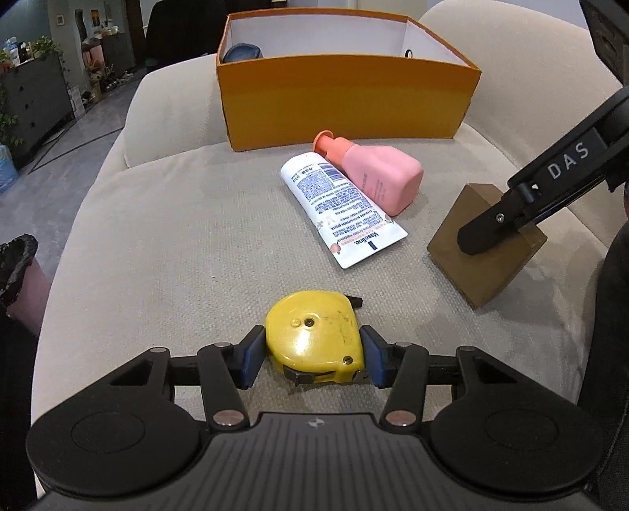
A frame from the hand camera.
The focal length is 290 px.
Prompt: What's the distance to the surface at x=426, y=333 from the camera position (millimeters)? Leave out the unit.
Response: 169

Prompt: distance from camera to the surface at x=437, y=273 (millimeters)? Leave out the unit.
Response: 196

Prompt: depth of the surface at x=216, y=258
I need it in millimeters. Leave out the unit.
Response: 209

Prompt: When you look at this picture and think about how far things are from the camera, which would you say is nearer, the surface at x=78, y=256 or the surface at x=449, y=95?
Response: surface at x=78, y=256

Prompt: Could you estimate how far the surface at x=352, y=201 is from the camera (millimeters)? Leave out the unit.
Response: 217

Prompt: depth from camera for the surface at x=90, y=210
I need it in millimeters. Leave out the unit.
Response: 272

